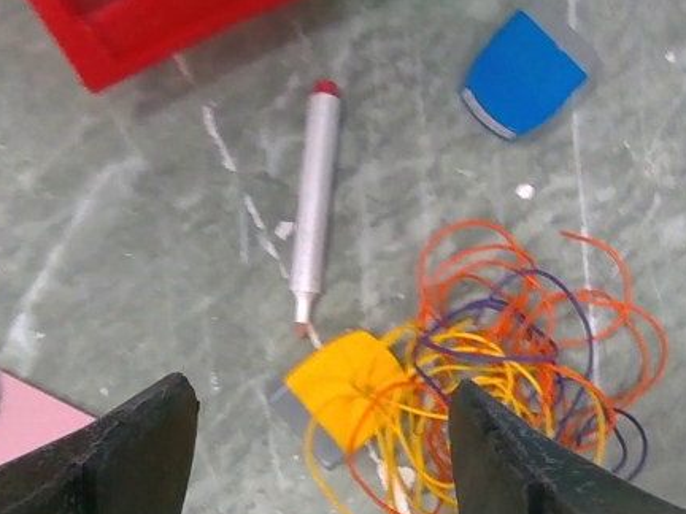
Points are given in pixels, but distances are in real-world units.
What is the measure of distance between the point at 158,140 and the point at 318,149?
7.0cm

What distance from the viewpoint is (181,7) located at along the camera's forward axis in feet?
0.876

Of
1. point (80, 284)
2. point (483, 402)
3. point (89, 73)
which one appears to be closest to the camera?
point (483, 402)

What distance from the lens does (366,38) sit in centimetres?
31.7

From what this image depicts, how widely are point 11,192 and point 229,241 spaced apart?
94mm

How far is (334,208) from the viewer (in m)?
0.311

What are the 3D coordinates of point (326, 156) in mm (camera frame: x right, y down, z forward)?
(-7, -43, 303)

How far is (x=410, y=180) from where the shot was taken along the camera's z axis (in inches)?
12.42

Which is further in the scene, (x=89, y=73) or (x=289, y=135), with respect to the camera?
(x=289, y=135)

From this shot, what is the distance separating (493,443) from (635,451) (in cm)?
25.6

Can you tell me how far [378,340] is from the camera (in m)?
0.292

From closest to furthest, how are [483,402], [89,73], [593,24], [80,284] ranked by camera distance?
[483,402] < [89,73] < [80,284] < [593,24]

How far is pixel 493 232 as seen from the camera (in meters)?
0.318

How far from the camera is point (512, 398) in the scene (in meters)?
0.293

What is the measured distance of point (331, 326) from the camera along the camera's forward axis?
0.308m

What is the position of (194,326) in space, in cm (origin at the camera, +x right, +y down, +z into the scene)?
(-6.5, 3.1, 30.1)

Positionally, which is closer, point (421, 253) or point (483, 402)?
point (483, 402)

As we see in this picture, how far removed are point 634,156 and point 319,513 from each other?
22.3cm

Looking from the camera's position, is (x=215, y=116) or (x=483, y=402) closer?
(x=483, y=402)

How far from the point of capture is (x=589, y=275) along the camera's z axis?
1.058 feet

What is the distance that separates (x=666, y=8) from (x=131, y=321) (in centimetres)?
29.0

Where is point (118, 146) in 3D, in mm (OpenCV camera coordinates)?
(-97, -47, 302)

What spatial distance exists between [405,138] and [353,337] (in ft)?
0.311
